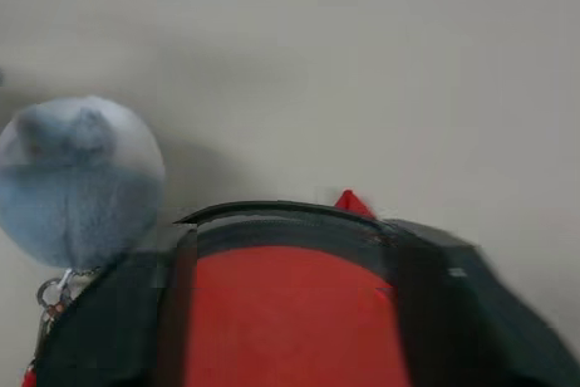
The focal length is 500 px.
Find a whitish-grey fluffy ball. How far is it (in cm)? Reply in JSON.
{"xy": [75, 180], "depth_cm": 18.6}
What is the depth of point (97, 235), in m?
0.194
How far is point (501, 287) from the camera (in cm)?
7.1
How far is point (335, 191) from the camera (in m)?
0.231
